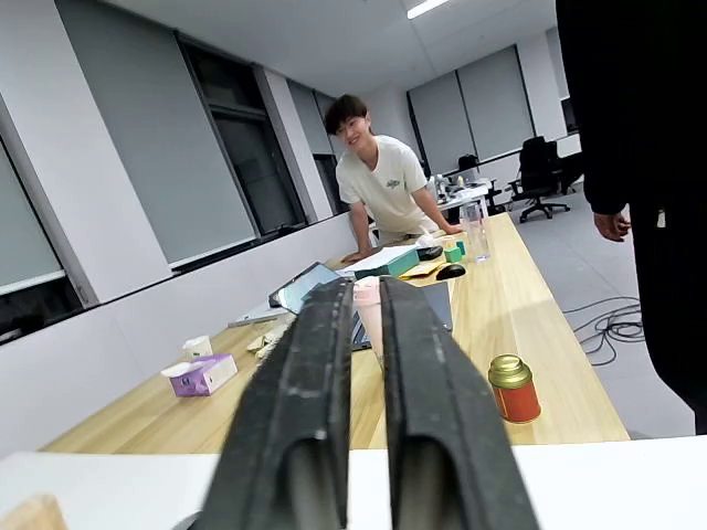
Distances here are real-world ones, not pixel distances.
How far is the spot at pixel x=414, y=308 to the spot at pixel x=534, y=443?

About 42.3 centimeters

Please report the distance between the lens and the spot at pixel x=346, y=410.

About 6.3 centimeters

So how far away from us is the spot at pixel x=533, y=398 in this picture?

About 43.1 centimeters

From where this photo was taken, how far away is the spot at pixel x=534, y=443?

About 40.1 centimeters

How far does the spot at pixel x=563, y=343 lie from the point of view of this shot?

About 57.5 centimeters

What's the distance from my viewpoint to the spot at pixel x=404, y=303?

About 8.1 centimeters

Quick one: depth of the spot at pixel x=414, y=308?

About 7.8 centimeters

